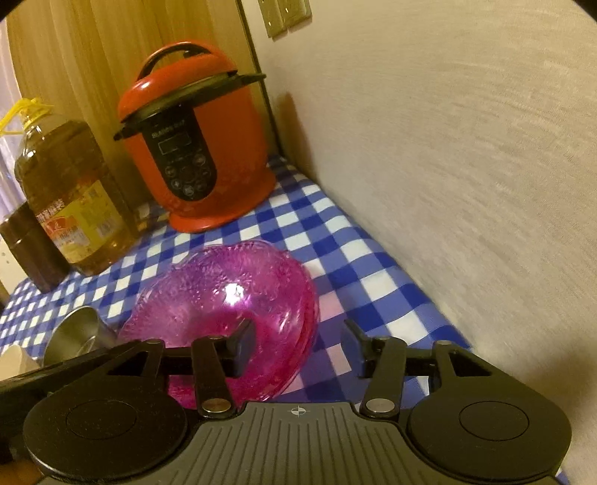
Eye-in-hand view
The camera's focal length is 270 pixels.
Taking depth into account, the spot at (375, 147) and the spot at (276, 315) are 0.176 m apart.
In the comparison between the spot at (159, 216) and the spot at (335, 197), the closer to the camera is the spot at (335, 197).
Between the spot at (422, 41) and the spot at (100, 216), the more distant from the lens is the spot at (100, 216).
The distance from the camera to the spot at (375, 147) is 0.237 m.
The spot at (321, 277) lies at roughly 0.289 m from the camera.
